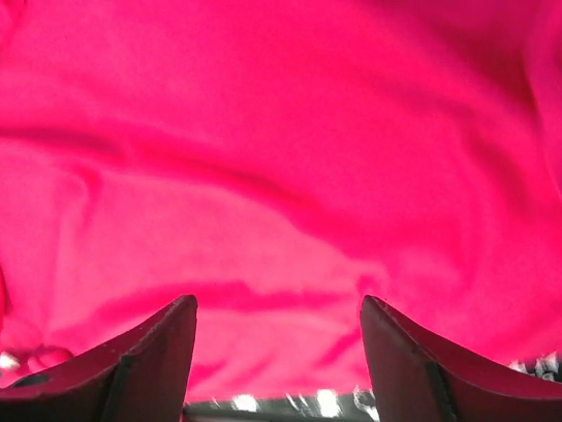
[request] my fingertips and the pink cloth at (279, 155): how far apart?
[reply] 10.2 cm
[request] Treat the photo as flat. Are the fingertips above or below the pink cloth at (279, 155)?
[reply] below
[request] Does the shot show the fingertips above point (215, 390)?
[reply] yes
